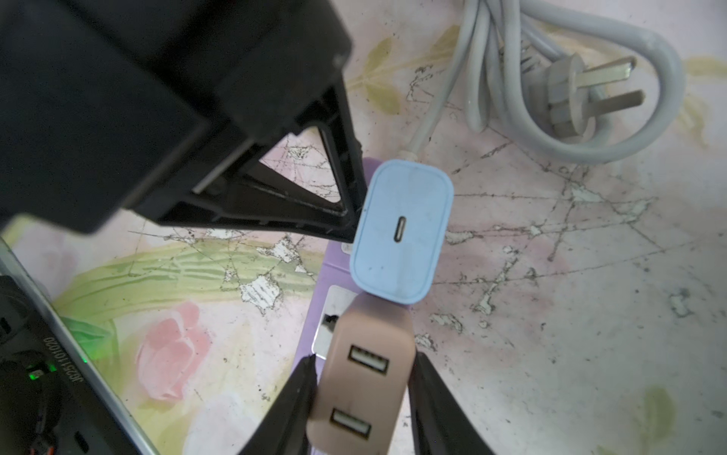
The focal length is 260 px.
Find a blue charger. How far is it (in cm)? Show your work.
Position in the image: (410, 196)
Edge pixels: (383, 297), (419, 164)
Size in the image = √((419 − 383)² + (297 − 164)²) = 138 px
Real size ≈ 4.2 cm
Distance = focal length × real size / size in the image = 260 × 4.2 / 138 = 7.9 cm
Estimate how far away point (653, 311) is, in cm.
12.8
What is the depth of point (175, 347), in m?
0.180
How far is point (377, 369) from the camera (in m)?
0.077
